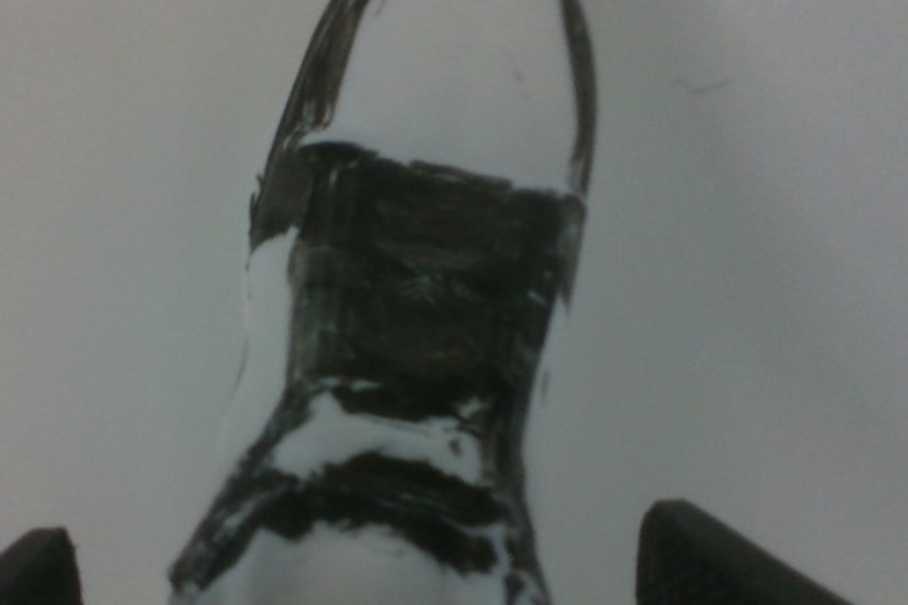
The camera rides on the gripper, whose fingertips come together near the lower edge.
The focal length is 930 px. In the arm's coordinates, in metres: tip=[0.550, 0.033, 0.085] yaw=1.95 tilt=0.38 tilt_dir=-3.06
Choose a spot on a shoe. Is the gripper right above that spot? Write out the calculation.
Shoe: pixel (402, 365)
Going straight down, the gripper lands at: (370, 586)
Offset right in the picture ≈ 0.007 m
Offset up in the picture ≈ 0.028 m
Picture right, in the arm's axes = (cos(yaw), sin(yaw)) = (cos(1.95), sin(1.95)) = (-0.370, 0.929)
Picture up, in the arm's axes = (-sin(yaw), cos(yaw)) = (-0.929, -0.370)
Move = offset right × picture right + offset up × picture up = 0.007 × (-0.370, 0.929) + 0.028 × (-0.929, -0.370) = (-0.029, -0.004) m
New position = tip + move = (0.550, 0.033) + (-0.029, -0.004) = (0.521, 0.029) m
Length of the move = √((-0.029)² + (-0.004)²) = 0.029 m
Lined up (within 0.02 m)? 0.029 ≥ 0.02, so no
